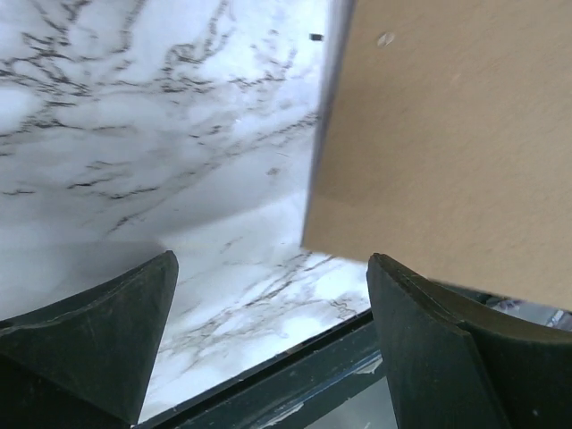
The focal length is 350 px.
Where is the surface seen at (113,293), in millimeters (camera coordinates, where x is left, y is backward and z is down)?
(49, -97, 21)

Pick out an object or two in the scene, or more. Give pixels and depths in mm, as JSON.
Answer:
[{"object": "brown board", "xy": [447, 134], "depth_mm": 152}]

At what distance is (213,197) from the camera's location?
0.494 ft

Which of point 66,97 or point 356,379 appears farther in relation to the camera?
point 356,379

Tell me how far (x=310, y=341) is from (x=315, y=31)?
0.711ft

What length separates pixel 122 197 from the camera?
0.130 m

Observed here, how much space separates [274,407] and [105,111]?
0.273m

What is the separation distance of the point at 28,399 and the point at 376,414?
1.592 ft

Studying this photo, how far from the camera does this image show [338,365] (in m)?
0.322

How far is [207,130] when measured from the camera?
5.23 inches

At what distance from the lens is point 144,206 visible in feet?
0.446

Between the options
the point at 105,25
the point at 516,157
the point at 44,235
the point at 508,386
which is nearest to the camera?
the point at 508,386

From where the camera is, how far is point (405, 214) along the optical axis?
0.177m

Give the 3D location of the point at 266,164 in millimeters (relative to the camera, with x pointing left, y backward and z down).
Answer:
(10, -156, -24)

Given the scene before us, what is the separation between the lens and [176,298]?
0.560 ft

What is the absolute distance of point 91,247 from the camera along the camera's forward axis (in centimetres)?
13.4

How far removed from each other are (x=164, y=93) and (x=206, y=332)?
13.2 centimetres

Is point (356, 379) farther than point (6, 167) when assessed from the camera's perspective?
Yes
